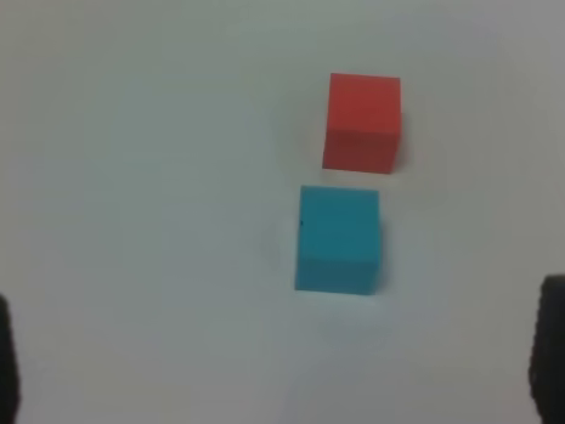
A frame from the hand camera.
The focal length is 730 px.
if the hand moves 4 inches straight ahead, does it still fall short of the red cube yes
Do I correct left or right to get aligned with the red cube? To line up with the red cube, the gripper must shift right.
